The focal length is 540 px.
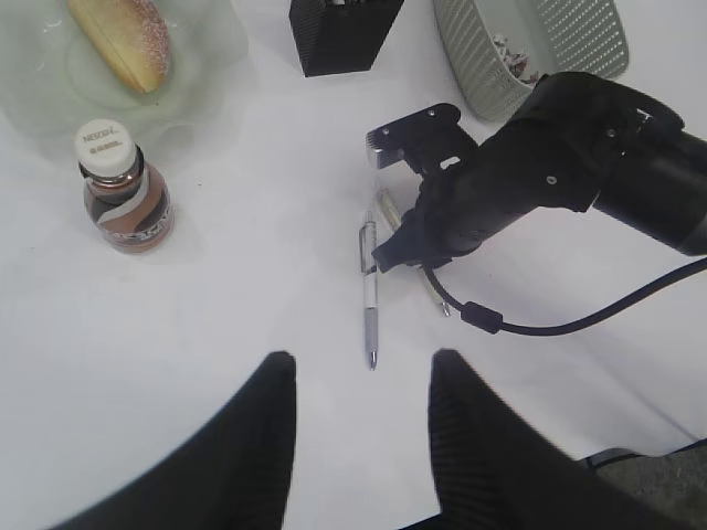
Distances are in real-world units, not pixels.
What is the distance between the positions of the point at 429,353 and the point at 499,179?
0.236m

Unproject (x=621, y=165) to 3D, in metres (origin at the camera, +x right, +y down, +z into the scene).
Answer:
(0.139, -0.043, 0.285)

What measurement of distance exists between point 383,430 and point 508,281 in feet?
0.636

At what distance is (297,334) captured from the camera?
482 millimetres

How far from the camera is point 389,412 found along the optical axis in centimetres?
48.5

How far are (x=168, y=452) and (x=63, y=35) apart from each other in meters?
0.373

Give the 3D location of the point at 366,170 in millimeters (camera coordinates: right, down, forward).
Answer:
(12, -76, 540)

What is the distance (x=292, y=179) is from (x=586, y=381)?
0.351 meters

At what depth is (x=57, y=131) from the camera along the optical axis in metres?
0.435

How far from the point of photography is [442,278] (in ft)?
1.740

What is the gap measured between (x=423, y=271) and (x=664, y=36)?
0.460m

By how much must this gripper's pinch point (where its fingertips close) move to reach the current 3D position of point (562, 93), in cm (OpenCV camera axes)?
(11.0, -11.5, 17.4)

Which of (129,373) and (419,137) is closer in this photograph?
(419,137)

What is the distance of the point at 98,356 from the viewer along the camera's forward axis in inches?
17.28

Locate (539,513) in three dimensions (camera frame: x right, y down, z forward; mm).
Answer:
(21, 31, 63)

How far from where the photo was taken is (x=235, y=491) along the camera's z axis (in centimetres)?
7.0

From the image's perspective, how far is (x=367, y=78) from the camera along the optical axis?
0.566m

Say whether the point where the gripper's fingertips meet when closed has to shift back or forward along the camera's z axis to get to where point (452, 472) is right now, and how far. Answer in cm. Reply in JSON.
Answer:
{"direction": "back", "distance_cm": 2.1}

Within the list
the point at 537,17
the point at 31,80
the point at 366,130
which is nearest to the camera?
the point at 31,80

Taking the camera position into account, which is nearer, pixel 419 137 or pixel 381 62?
pixel 419 137

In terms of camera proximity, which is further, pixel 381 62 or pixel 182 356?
pixel 381 62

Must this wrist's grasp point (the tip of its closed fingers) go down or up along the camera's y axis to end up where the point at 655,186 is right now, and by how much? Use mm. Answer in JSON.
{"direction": "up", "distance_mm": 63}

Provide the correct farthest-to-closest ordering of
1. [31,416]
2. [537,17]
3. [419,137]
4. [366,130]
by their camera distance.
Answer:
[537,17] → [366,130] → [31,416] → [419,137]

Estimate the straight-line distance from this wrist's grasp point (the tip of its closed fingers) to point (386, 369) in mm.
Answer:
383

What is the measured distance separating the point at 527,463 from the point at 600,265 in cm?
55.8

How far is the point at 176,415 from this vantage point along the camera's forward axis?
442mm

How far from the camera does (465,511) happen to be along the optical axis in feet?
0.296
